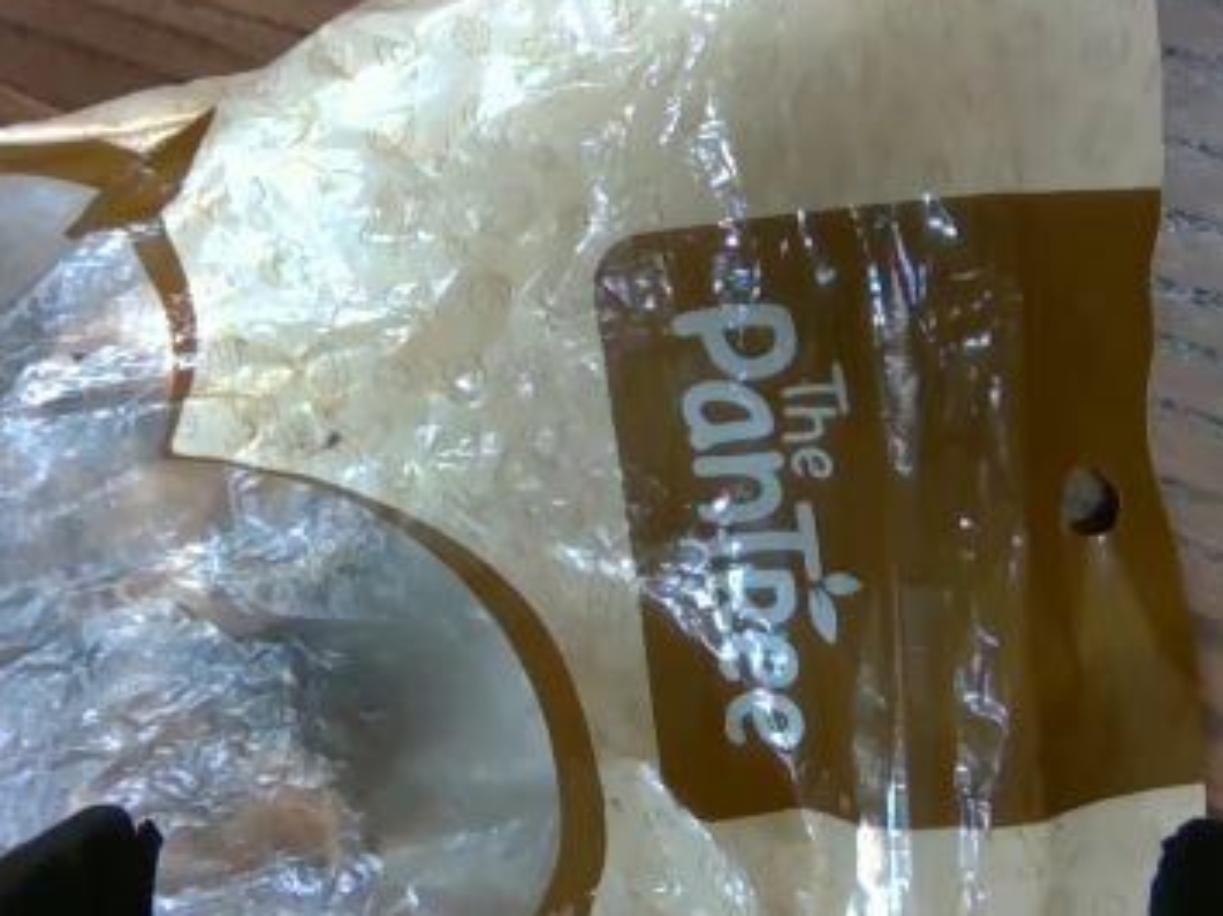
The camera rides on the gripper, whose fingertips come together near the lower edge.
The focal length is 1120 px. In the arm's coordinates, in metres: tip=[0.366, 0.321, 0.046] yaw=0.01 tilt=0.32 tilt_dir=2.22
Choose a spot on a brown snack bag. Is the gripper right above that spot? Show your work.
Brown snack bag: pixel (402, 454)
Spot straight below the gripper: (744, 700)
Error right in the picture ~ -0.040 m
Error up in the picture ~ 0.028 m
Picture right, in the arm's axes = (cos(yaw), sin(yaw)) = (cos(0.01), sin(0.01)) = (1.000, 0.010)
Picture up, in the arm's axes = (-sin(yaw), cos(yaw)) = (-0.010, 1.000)
Move = error right * picture right + error up * picture up = -0.040 * (1.000, 0.010) + 0.028 * (-0.010, 1.000) = (-0.040, 0.028) m
New position = tip + move = (0.366, 0.321) + (-0.040, 0.028) = (0.326, 0.349) m
Distance to move = sqrt((-0.040)**2 + 0.028**2) = 0.049 m
Lined up (within 0.02 m)? 0.049 >= 0.02, so no
